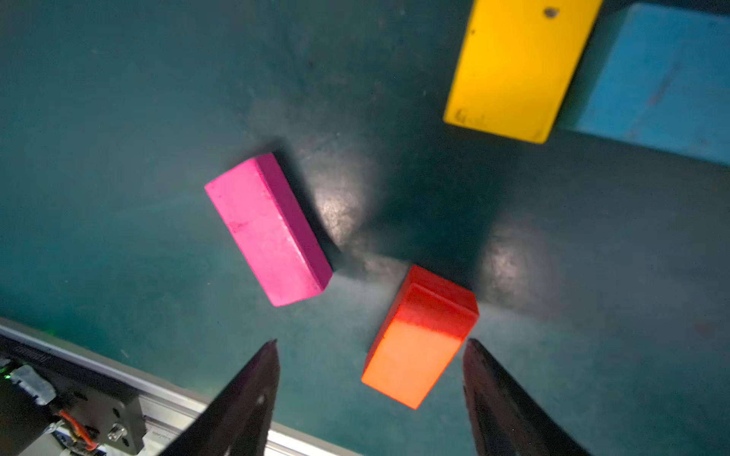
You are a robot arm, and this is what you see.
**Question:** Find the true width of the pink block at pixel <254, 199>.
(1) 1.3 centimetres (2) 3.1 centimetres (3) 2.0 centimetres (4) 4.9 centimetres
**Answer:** 2

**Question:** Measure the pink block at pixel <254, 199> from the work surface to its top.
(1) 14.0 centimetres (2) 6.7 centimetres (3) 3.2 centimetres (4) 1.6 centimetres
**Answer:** 4

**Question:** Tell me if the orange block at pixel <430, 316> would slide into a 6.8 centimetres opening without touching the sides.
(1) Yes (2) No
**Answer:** 1

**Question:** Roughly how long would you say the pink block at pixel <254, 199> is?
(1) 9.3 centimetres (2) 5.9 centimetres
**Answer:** 2

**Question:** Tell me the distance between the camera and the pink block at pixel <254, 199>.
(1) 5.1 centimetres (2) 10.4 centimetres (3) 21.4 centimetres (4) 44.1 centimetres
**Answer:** 2

